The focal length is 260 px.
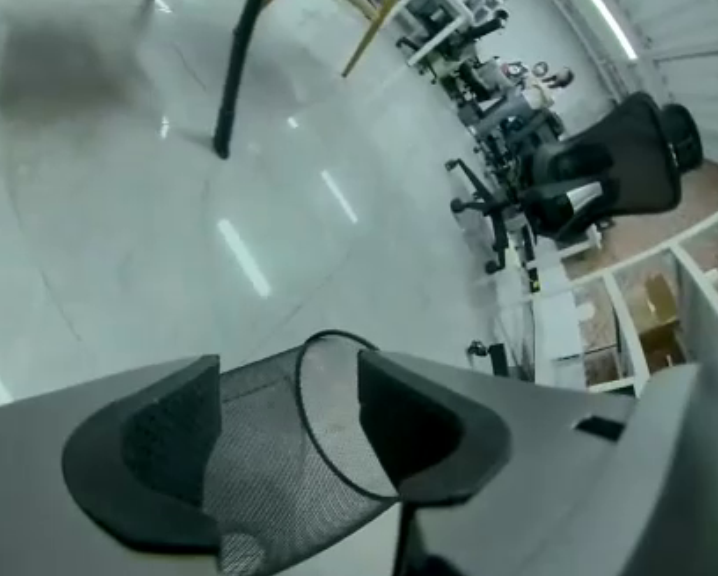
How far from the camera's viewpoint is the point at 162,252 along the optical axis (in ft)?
0.966

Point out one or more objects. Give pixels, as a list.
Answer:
- black mesh wastebasket [261,467]

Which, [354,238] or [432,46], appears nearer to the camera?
[354,238]

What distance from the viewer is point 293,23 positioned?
0.739 metres

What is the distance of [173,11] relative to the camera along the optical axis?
0.331 metres

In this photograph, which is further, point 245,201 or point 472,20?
point 472,20

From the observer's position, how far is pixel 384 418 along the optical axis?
0.087m

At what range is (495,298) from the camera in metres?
1.343

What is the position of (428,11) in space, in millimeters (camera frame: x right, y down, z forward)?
(967, -2850, 1962)

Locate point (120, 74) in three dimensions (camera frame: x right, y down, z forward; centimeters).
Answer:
(-40.8, -36.9, 24.6)

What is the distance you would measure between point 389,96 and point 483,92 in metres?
2.846

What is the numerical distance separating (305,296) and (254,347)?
0.439 ft

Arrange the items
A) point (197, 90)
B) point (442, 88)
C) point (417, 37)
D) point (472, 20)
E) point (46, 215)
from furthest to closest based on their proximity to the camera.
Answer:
point (442, 88)
point (417, 37)
point (472, 20)
point (197, 90)
point (46, 215)

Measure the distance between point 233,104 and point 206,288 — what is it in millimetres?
312

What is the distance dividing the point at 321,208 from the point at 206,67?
0.428m

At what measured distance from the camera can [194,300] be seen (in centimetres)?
32.0

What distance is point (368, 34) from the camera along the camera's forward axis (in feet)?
2.316

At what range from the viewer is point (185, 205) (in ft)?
1.079
